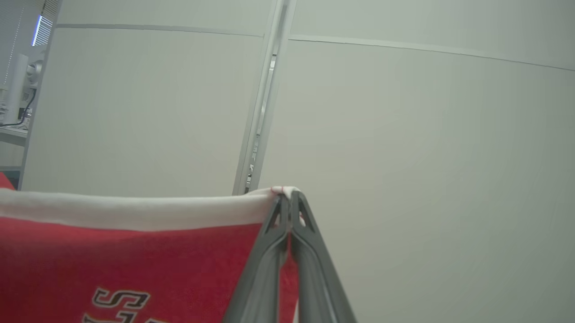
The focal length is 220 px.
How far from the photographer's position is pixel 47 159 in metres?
0.889

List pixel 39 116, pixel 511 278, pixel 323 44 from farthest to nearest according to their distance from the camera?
pixel 39 116
pixel 323 44
pixel 511 278

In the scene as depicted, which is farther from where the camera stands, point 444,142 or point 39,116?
point 39,116

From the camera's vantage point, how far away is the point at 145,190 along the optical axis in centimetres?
79.2

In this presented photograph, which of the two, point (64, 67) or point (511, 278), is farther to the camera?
point (64, 67)

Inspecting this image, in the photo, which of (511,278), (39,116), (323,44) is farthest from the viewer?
(39,116)

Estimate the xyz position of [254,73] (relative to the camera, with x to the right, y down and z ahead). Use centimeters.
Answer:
(-11.3, -35.9, 74.7)

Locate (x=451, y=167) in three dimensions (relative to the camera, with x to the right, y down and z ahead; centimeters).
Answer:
(44.8, -3.3, 59.7)

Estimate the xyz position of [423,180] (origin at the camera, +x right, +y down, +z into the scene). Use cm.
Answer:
(37.7, 0.4, 61.2)

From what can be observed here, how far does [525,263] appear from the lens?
1.769ft

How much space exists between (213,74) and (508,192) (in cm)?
96.0

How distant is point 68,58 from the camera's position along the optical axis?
0.764 m

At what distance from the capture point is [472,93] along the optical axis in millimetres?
596

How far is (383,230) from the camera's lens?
62.7cm

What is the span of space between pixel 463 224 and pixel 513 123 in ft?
0.986

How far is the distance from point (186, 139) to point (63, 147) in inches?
22.68

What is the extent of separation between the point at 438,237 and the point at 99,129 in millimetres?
1230

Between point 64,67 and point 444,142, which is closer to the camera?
point 444,142

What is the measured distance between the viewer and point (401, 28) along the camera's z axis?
65.4 centimetres

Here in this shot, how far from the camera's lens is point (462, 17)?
0.613 m

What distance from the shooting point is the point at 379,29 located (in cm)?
67.0

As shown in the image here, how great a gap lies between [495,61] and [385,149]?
380mm

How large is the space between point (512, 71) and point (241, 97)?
78.9 cm
